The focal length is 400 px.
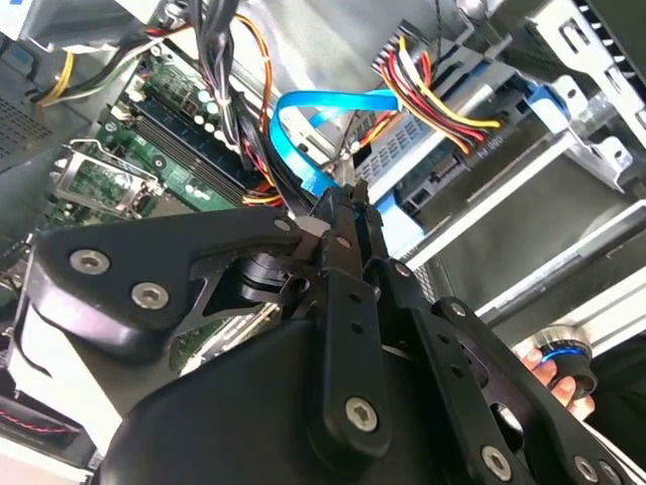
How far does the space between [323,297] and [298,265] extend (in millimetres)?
23

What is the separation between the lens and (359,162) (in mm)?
242

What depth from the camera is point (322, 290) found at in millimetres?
93

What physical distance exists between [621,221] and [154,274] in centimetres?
18.7

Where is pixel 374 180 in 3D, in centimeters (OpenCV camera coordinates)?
(2.7, -3.0, 20.2)

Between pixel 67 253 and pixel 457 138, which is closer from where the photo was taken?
pixel 67 253

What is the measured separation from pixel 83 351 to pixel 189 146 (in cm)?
25.4

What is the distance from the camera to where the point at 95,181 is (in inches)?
13.15

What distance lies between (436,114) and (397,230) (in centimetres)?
5.4

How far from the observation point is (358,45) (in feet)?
0.949

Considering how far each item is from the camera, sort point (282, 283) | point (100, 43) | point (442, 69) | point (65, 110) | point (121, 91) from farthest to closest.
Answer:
point (65, 110) > point (121, 91) > point (442, 69) > point (100, 43) > point (282, 283)

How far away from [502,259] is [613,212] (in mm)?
69

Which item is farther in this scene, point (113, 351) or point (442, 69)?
point (442, 69)

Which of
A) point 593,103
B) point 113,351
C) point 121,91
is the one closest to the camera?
point 113,351

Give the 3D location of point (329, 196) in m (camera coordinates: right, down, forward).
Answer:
(0.003, -0.016, 0.147)

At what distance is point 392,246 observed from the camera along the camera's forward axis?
192mm

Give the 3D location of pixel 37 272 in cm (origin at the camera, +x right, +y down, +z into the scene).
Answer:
(-4.5, 0.5, 6.4)

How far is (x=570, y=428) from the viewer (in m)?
0.087

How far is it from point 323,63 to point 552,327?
35.8cm

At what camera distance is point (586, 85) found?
151 mm

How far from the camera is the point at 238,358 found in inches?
2.76

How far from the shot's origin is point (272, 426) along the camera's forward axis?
6.1 cm

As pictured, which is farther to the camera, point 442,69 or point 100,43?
point 442,69
